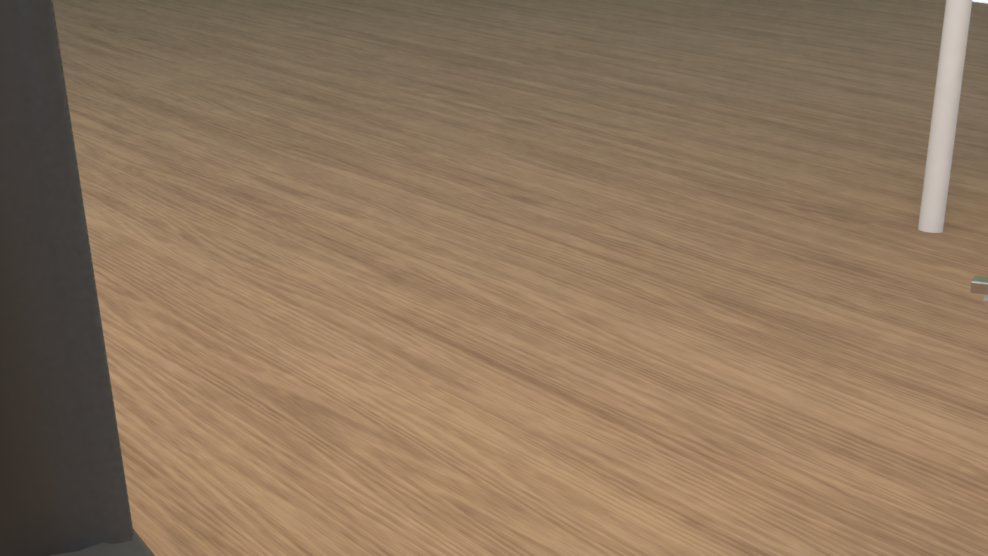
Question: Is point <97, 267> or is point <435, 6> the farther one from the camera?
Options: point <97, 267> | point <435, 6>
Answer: point <435, 6>

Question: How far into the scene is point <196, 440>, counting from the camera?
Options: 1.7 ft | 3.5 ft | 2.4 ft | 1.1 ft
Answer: 3.5 ft

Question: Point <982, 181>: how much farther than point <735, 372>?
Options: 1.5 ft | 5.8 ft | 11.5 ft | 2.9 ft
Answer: 2.9 ft

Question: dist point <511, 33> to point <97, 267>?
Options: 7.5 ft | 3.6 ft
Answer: 7.5 ft

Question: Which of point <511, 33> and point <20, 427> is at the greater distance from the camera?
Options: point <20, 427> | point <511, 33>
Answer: point <511, 33>

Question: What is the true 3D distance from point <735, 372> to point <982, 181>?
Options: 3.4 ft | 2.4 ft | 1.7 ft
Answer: 3.4 ft

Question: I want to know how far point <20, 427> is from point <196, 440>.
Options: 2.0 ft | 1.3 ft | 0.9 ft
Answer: 2.0 ft

